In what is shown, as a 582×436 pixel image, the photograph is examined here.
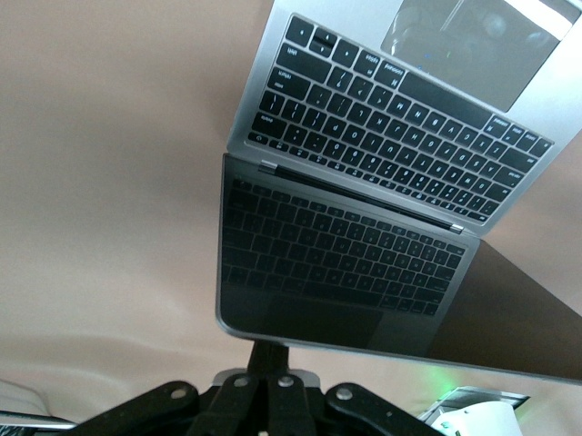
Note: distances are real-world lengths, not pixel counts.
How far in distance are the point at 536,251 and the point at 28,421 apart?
0.721m

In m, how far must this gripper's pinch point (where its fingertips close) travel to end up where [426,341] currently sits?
0.082

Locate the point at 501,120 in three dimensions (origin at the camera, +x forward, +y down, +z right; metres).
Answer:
(0.312, -0.091, 0.186)

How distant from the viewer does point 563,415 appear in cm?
74.9

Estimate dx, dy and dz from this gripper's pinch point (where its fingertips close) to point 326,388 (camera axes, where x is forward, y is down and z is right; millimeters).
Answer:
(385, 198, 62)

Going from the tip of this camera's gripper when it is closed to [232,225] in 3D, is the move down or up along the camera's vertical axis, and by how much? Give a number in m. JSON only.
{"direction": "up", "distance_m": 0.060}

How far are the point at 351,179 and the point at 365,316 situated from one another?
17.0 cm

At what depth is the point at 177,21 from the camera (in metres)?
0.244

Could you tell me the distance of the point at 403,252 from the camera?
282 millimetres

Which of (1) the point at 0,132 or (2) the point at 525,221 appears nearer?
(1) the point at 0,132

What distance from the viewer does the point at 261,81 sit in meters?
0.270

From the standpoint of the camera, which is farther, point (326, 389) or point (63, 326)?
point (326, 389)

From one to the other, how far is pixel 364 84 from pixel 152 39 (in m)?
0.160

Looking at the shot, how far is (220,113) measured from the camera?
0.933 feet

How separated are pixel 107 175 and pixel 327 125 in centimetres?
19.4

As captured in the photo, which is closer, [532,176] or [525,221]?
[532,176]

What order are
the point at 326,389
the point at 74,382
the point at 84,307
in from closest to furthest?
the point at 84,307 → the point at 74,382 → the point at 326,389

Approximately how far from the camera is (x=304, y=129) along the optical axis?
295 millimetres

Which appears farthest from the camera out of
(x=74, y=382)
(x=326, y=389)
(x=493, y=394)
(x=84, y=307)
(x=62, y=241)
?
(x=493, y=394)

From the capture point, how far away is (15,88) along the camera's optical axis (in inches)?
10.06

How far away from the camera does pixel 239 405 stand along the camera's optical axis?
10.4cm

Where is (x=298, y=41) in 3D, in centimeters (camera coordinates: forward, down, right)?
(25.5, -13.2, 0.4)

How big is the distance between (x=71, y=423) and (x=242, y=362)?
28.1cm

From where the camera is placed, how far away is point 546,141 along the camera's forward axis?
332mm

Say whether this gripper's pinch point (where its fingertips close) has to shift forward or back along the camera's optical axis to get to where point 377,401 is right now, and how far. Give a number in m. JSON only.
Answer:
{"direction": "back", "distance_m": 0.058}

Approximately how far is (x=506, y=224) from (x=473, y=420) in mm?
415

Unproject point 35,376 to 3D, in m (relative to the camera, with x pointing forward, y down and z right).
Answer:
(0.445, 0.197, -0.329)
